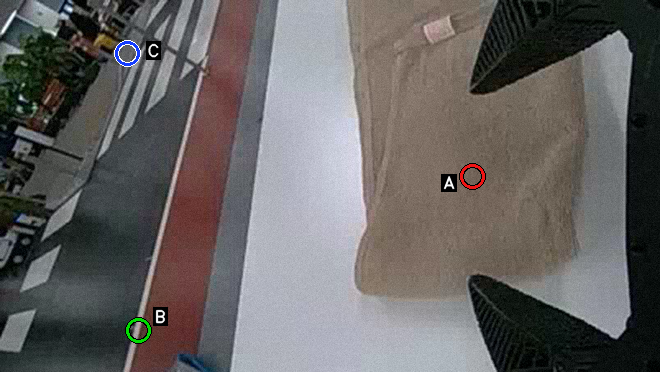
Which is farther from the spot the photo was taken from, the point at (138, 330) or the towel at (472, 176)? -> the point at (138, 330)
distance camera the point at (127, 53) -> 699 centimeters
